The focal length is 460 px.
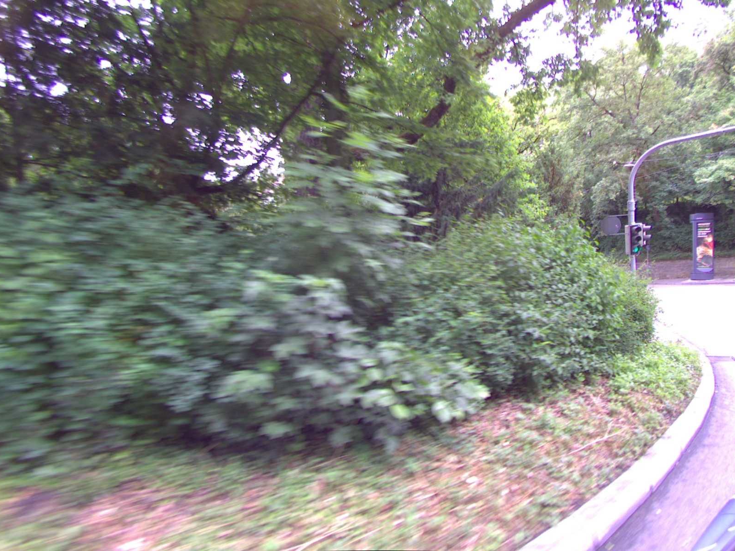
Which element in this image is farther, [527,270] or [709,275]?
[709,275]

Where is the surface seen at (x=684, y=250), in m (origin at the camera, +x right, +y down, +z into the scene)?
(26.52, -2.01, 37.24)

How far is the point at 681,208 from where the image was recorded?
132ft

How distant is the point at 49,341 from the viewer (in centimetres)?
272

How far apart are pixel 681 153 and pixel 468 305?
4791 centimetres

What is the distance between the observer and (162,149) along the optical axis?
4974 millimetres

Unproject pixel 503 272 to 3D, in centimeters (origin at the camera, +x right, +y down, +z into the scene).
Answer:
(150, -4, 497)

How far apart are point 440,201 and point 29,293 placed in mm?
9450

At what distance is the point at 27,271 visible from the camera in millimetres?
2471

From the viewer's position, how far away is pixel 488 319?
442 centimetres

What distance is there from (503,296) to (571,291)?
4.52 feet

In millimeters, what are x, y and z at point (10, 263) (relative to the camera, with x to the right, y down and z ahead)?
(-2030, -66, 2661)

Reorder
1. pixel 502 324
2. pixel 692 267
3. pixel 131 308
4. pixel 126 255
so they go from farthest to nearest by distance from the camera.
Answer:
pixel 692 267 > pixel 502 324 > pixel 126 255 > pixel 131 308

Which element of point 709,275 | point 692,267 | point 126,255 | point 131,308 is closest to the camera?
point 131,308

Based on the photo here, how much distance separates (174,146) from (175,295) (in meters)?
3.26

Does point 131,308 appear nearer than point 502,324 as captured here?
Yes

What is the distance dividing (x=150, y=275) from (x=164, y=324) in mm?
430

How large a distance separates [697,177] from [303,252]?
4076cm

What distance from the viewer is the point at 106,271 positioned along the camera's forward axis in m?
2.86

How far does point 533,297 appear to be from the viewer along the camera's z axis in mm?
4647

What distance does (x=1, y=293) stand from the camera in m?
2.46

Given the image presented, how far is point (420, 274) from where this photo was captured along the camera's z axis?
13.9ft

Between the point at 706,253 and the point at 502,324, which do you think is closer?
the point at 502,324
